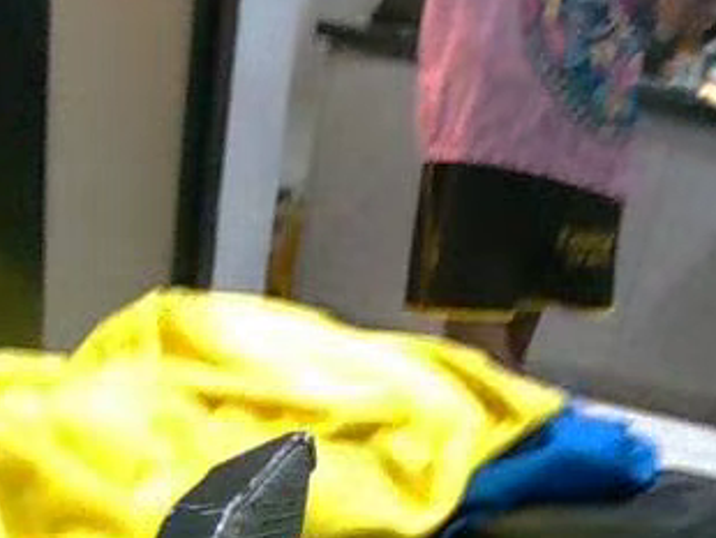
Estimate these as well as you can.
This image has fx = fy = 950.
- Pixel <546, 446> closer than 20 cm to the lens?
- No
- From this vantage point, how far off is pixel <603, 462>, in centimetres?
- 30.9 cm
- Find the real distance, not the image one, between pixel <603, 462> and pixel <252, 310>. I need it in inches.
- 5.0 in
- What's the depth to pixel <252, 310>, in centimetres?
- 32.2 cm
